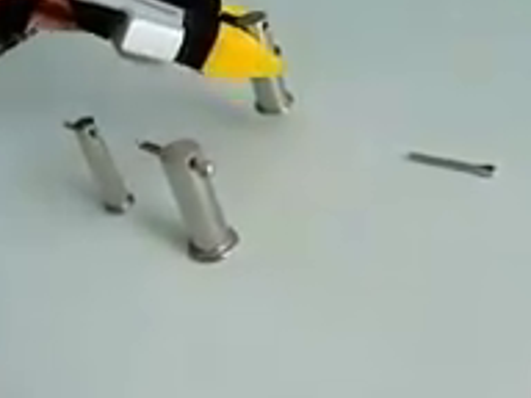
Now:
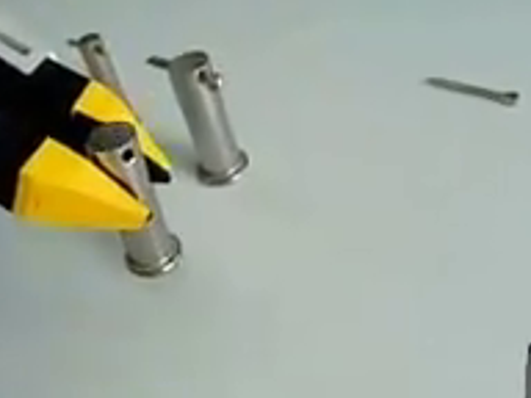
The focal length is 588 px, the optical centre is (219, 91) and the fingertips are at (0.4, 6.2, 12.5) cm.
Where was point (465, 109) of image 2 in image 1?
[444, 182]
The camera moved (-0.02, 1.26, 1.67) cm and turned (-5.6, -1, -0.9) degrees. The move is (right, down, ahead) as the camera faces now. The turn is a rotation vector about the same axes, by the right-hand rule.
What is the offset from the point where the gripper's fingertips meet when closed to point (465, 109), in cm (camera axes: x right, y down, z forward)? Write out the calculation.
Same point in image 1: (444, 182)
Lens distortion: too large to triangulate
Depth by eye: about 28.2 cm
Right of the camera: about 12.6 cm
Down from the camera: about 0.9 cm
Offset = (right, down, depth) - fingertips = (12.6, 0.9, 28.2) - (0.4, 6.2, 12.5) = (12.2, -5.3, 15.7) cm
Would closing now pinch that exact spot? no
